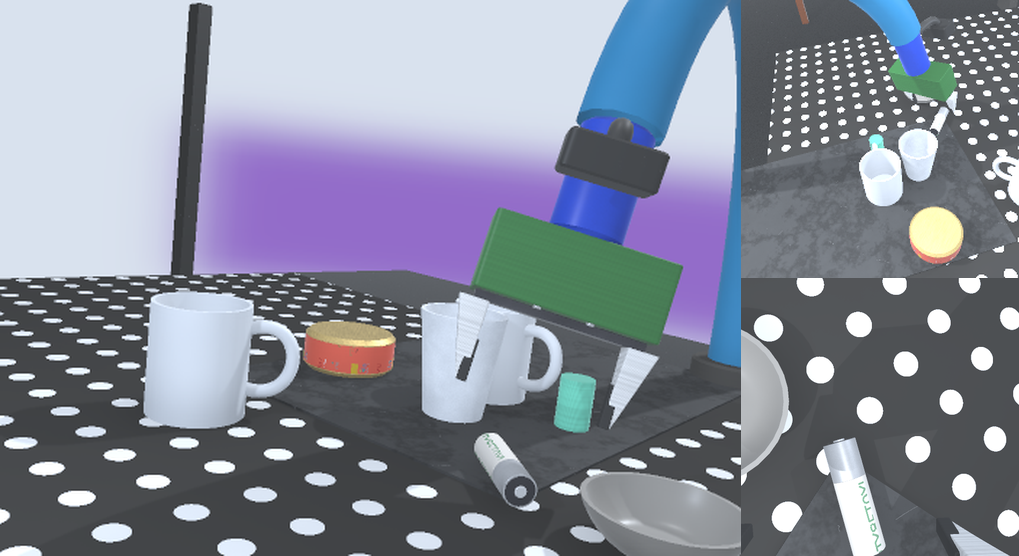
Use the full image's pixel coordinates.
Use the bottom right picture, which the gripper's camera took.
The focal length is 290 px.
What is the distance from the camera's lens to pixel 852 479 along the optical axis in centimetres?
17.0

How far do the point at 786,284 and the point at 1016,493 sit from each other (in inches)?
8.91

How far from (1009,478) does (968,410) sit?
6.0cm

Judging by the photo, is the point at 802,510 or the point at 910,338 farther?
the point at 910,338

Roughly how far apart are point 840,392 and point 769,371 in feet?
0.16

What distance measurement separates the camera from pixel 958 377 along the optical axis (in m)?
0.22

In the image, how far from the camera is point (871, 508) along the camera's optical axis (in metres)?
0.17

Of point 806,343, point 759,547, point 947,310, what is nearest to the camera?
point 759,547

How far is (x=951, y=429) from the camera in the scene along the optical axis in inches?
8.46

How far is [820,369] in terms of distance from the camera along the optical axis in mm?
195

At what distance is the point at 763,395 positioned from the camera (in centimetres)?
17.6

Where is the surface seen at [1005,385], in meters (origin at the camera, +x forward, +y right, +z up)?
(0.231, 0.098, 0.025)

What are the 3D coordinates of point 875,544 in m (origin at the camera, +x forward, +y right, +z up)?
(0.170, -0.003, -0.075)

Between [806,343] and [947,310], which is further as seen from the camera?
[947,310]

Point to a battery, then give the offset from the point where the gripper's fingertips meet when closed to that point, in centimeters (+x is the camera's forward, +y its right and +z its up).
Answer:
(854, 497), offset (3.4, 0.2, 0.5)

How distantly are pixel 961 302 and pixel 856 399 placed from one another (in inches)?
4.53

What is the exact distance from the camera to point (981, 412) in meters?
0.22

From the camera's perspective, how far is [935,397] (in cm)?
21.5
